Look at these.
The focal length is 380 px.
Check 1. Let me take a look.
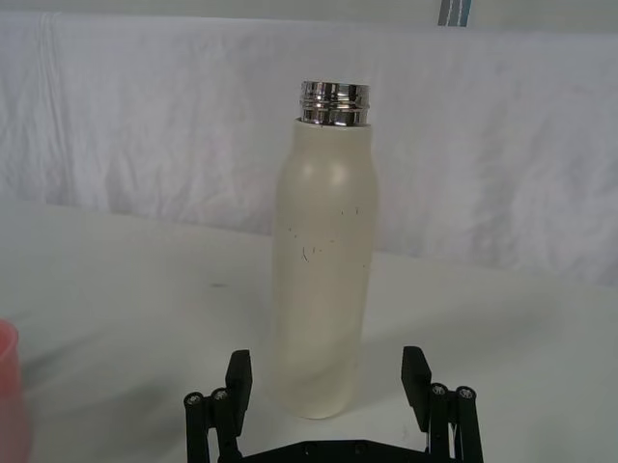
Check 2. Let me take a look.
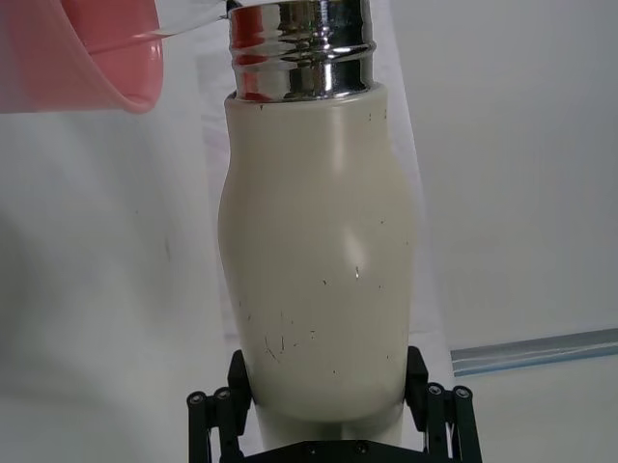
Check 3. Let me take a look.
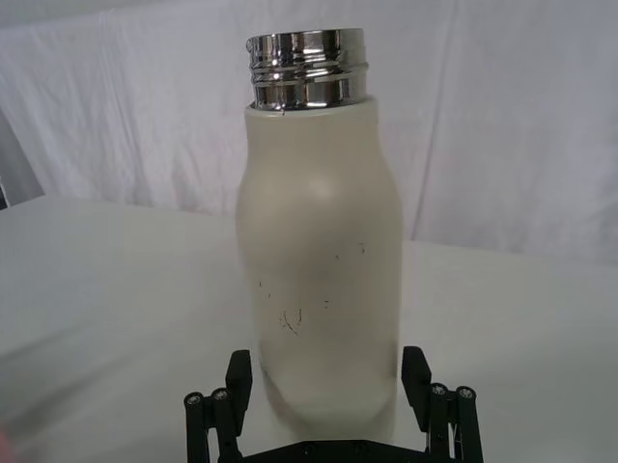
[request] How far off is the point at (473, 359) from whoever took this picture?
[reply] 11.7 inches
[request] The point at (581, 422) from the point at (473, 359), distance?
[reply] 3.0 inches
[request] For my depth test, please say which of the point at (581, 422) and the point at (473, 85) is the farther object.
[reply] The point at (473, 85)
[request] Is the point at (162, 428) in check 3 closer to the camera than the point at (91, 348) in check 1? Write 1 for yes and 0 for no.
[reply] 1
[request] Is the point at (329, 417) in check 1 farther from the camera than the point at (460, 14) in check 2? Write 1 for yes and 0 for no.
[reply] 0
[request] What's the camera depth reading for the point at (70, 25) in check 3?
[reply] 24.6 inches
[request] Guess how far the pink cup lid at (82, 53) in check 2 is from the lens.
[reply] 3.1 inches
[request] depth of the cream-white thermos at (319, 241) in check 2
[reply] 4.6 inches
